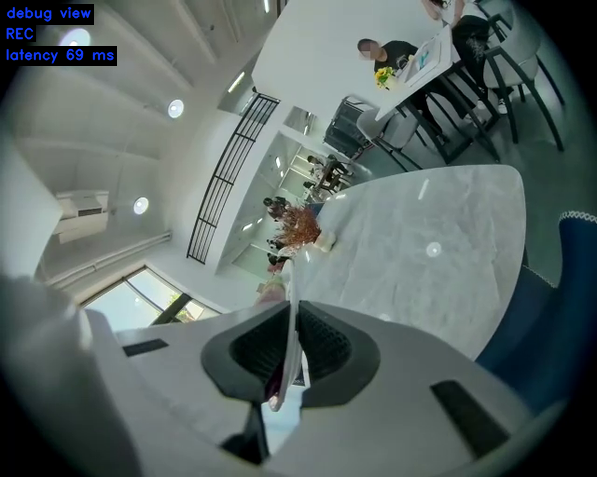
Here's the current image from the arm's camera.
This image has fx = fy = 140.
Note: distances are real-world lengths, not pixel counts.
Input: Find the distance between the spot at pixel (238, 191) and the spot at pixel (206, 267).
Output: roughly 2.97 meters
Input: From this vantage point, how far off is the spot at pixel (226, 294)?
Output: roughly 4.10 meters
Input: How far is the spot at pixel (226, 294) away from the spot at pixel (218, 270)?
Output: roughly 1.11 meters
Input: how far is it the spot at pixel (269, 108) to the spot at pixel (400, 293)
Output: roughly 5.46 meters
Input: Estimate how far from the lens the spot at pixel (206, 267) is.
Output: roughly 4.51 meters
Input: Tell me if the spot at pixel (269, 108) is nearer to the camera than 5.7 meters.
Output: yes
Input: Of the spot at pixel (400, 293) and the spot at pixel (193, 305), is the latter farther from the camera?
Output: yes
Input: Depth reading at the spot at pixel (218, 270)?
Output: roughly 4.78 meters
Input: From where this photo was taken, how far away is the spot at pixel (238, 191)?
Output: roughly 3.98 meters
